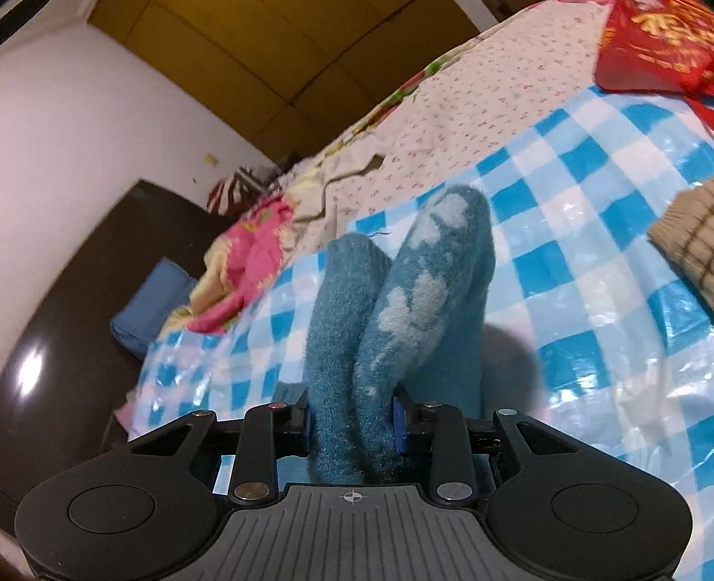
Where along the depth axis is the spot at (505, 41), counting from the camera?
approximately 0.68 m
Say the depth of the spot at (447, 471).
approximately 0.06 m
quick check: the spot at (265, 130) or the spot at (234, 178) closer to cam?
the spot at (234, 178)
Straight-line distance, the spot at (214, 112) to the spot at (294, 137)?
approximately 0.63 m
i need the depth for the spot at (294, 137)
approximately 2.23 m
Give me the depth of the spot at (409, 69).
approximately 1.81 m
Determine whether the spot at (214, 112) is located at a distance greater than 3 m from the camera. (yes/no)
no
